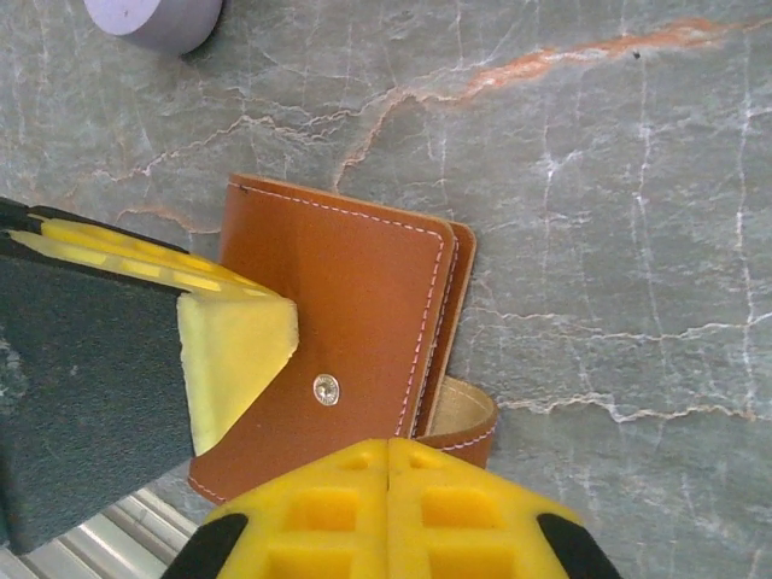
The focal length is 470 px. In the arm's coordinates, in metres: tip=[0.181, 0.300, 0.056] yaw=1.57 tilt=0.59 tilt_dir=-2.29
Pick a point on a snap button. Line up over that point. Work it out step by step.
Snap button: at (323, 389)
Going straight down, the gripper lands at: (454, 407)
Gap right in the image ≈ -0.036 m
Gap up in the image ≈ 0.003 m
Image right, in the arm's axes = (cos(yaw), sin(yaw)) = (cos(1.57), sin(1.57)) = (0.001, 1.000)
Image up, in the arm's axes = (-sin(yaw), cos(yaw)) = (-1.000, 0.001)
Move = gap right × image right + gap up × image up = -0.036 × (0.001, 1.000) + 0.003 × (-1.000, 0.001) = (-0.003, -0.036) m
Target = tip + move = (0.181, 0.300) + (-0.003, -0.036) = (0.178, 0.264) m
Distance to move = √((-0.003)² + (-0.036)²) = 0.036 m
Lined up to begin with (within 0.02 m)? 0.036 ≥ 0.02, so no
